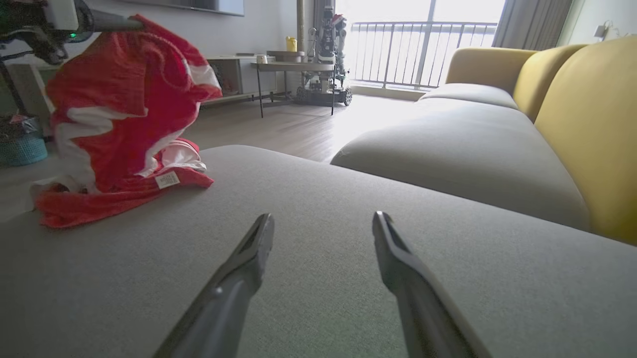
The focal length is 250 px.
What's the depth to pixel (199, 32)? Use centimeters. 235.3 centimeters, roughly.
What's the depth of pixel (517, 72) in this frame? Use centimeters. Roughly 206.4 centimeters from the viewpoint.
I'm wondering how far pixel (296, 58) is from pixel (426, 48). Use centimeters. I get 188.3 centimeters.
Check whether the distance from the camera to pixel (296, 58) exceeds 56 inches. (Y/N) Y
